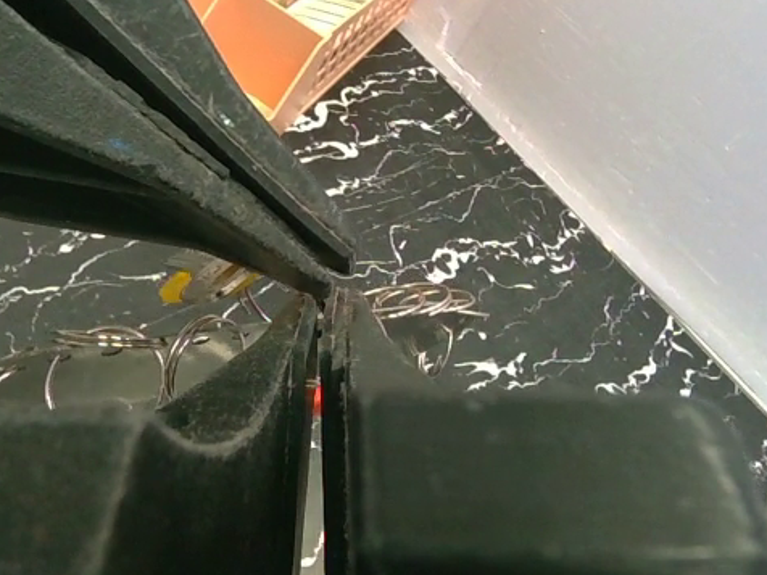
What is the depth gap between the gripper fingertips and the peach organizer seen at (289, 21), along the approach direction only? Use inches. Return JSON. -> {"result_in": 13.0}
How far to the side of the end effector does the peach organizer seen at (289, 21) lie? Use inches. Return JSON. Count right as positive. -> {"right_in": -1.4}
